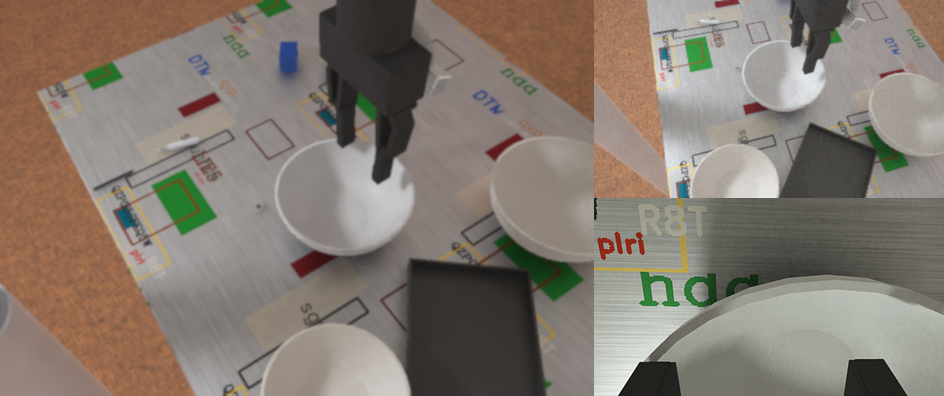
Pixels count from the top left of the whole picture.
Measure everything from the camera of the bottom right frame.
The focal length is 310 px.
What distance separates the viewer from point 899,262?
0.143 metres

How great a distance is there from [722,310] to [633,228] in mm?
72

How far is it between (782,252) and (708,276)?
0.037 meters

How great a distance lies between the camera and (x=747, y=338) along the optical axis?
0.497 ft

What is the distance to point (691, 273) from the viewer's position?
0.469ft

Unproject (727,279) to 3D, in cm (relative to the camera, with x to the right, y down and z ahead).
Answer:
(-2.0, -0.8, 14.4)

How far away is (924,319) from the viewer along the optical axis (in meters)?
0.117

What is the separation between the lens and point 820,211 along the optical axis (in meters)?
0.132

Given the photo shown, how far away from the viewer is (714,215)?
0.132 m

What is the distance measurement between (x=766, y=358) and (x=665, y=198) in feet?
0.294

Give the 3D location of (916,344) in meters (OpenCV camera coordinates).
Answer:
(0.066, 0.021, 0.136)

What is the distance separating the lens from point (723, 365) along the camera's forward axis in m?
0.156

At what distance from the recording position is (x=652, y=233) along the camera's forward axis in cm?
13.5

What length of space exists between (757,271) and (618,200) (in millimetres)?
65

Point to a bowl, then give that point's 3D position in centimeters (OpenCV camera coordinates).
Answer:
(815, 347), at (2.4, 2.6, 15.6)
